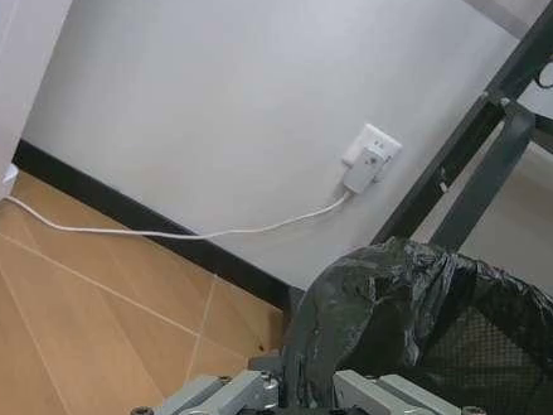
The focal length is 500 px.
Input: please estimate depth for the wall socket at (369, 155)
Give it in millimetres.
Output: 965 mm
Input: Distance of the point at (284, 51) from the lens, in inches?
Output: 36.6 in
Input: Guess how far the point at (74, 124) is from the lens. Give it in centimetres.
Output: 98.2 cm
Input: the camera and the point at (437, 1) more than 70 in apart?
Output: nope
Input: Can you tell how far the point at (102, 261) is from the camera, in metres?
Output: 0.889 m
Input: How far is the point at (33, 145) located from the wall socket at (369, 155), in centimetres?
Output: 66.6 cm
